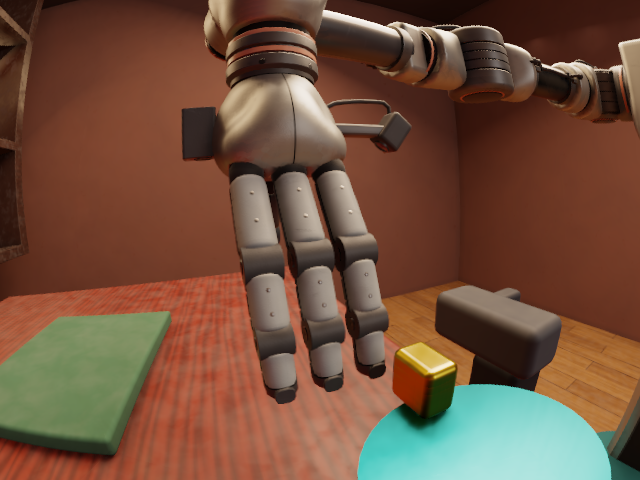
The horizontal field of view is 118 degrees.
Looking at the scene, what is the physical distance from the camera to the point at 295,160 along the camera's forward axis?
0.15 metres

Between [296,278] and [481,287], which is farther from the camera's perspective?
[481,287]

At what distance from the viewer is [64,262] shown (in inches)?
67.12

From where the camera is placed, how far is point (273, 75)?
0.510 ft

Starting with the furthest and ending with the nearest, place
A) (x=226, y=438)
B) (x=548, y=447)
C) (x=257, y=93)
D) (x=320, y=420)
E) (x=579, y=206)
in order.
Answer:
(x=579, y=206)
(x=320, y=420)
(x=226, y=438)
(x=257, y=93)
(x=548, y=447)

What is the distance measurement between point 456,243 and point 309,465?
300.9 centimetres

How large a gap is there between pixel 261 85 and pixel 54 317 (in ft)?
2.45

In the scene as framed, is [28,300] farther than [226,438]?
Yes

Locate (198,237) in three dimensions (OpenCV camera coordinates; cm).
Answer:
(-84.4, -1.7, 205.4)

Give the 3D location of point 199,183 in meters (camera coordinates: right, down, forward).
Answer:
(-0.827, -0.388, 2.008)

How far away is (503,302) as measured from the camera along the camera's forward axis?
0.23 metres

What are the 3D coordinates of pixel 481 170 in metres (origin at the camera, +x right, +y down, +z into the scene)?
(1.468, -0.632, 2.526)

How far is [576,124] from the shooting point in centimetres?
155.8

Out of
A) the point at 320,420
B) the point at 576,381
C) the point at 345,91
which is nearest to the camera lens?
the point at 320,420

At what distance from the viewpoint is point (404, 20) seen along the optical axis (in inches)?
93.82

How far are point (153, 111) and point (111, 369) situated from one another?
202.6 cm

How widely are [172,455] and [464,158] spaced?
3075 millimetres

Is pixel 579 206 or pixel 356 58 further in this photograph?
pixel 579 206

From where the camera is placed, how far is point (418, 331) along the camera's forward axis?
1.99 m

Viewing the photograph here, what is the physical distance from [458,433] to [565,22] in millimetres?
2708

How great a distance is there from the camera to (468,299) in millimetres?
252

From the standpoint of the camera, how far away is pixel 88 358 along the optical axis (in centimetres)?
34.0
